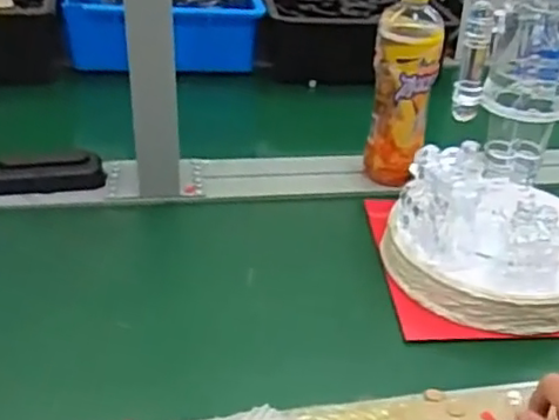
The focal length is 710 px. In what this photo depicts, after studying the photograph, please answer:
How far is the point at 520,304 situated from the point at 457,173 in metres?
0.121

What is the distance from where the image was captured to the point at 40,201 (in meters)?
0.749

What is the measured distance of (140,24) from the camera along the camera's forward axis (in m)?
0.667

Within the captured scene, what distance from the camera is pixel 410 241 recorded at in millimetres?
628

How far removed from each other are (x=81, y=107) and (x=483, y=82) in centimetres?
64.1

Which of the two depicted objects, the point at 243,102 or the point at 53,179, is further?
the point at 243,102

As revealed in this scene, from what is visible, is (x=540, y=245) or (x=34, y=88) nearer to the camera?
(x=540, y=245)

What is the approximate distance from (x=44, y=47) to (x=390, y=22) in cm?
49.5

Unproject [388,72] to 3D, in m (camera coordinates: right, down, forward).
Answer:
(0.111, -0.139, 0.723)

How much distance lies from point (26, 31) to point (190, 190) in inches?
14.58

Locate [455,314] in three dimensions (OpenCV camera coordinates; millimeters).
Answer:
(149, 89, 589)

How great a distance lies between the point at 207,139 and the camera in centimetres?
110.2

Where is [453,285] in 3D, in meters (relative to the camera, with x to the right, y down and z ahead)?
(0.147, 0.063, 0.586)

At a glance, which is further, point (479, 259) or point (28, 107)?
point (28, 107)

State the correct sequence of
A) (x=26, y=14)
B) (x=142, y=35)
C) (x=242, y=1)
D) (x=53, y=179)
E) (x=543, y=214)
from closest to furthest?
(x=543, y=214) < (x=142, y=35) < (x=53, y=179) < (x=26, y=14) < (x=242, y=1)

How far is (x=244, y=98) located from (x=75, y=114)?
0.240m

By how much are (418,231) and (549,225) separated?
0.363 ft

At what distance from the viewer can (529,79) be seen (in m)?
0.585

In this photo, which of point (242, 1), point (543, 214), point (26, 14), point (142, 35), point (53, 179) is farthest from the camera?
point (242, 1)

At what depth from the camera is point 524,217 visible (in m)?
0.563

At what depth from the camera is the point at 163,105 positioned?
70.9 centimetres

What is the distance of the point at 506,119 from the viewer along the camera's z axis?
60.2cm

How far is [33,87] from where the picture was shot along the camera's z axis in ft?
3.297
